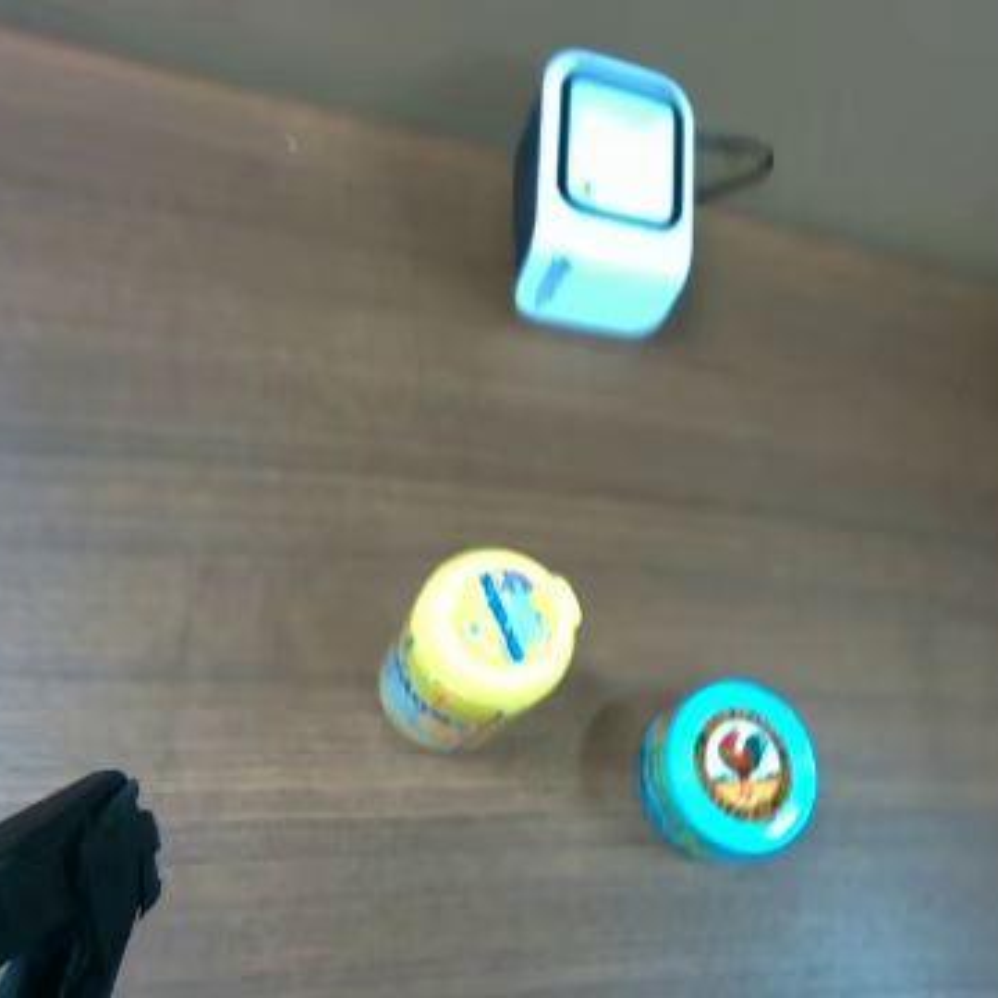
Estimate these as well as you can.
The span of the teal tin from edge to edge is 3.1 inches.
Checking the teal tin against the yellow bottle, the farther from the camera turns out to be the teal tin.
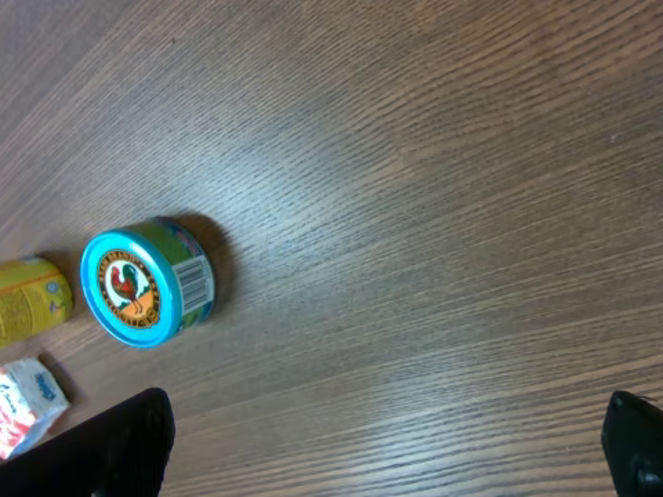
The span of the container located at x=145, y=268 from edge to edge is 3.2 inches.
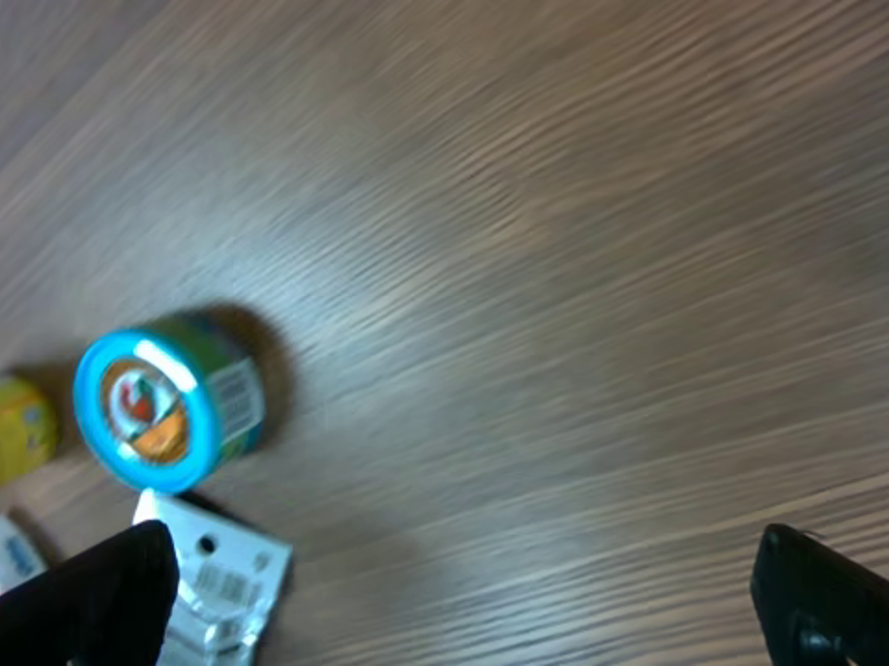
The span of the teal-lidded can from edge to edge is 3.3 inches.
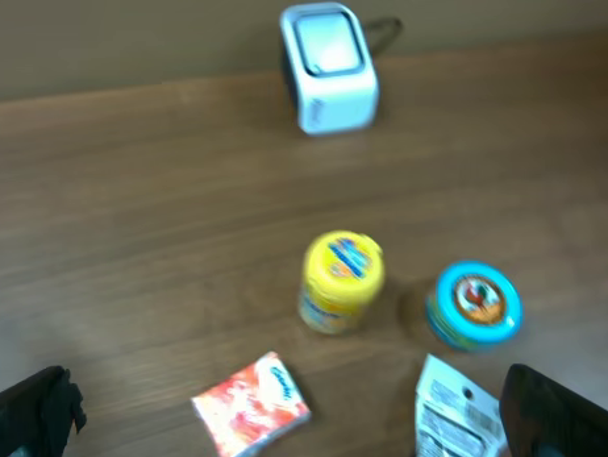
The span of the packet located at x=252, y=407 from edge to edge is 2.7 inches.
